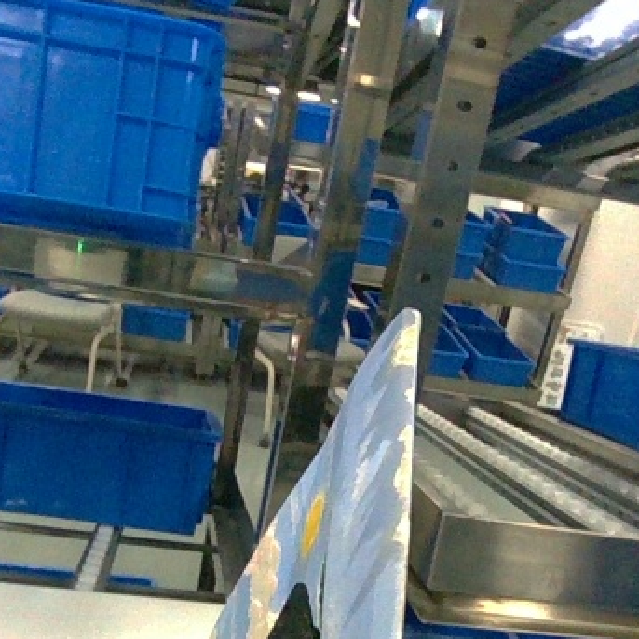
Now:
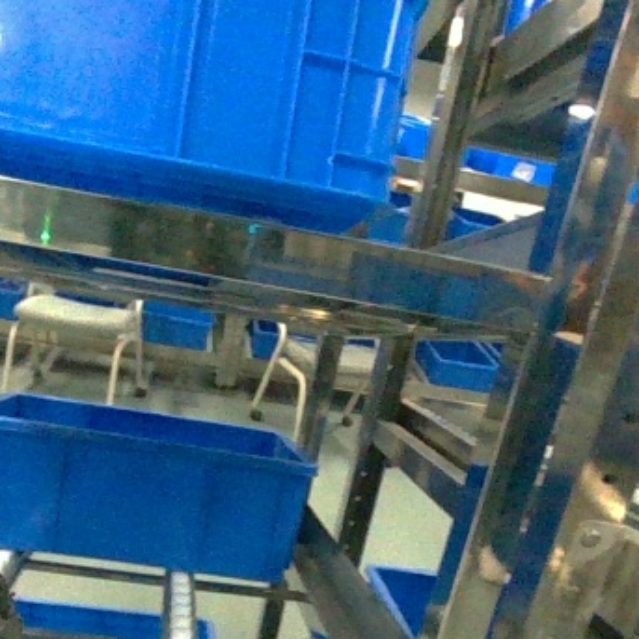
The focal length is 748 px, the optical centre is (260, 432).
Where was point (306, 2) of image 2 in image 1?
[117, 79]
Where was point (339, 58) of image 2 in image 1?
[144, 117]
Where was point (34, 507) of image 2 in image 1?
out of view
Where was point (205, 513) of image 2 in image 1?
[126, 475]
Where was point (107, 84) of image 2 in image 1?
out of view
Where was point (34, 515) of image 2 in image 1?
out of view
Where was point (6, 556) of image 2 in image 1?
out of view
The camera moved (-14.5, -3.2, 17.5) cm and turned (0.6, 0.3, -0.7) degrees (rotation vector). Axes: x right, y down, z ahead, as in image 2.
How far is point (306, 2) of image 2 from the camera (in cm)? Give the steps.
In image 1: (117, 79)
Lens distortion: small
With the camera's turn undone = (117, 79) rotated by (-0.6, -0.3, 0.7) degrees = (118, 86)
Shift in x = 118 − 306 = -188 px
Pixels from centre = 118 − 260 = -142 px
Depth = (focal length × move right − pixels from centre × move ahead) ÷ shift = (748 × (-14.5) − (-142) × 17.5) ÷ (-188) = (-10846 − (-2485)) ÷ (-188) = -8361 ÷ (-188) = 44.5 cm
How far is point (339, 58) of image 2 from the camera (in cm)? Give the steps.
In image 1: (144, 117)
Lens distortion: small
With the camera's turn undone = (144, 117) rotated by (-0.6, -0.3, 0.7) degrees = (144, 125)
Shift in x = 144 − 339 = -195 px
Pixels from centre = 144 − 260 = -116 px
Depth = (focal length × move right − pixels from centre × move ahead) ÷ shift = (748 × (-14.5) − (-116) × 17.5) ÷ (-195) = (-10846 − (-2030)) ÷ (-195) = -8816 ÷ (-195) = 45.2 cm
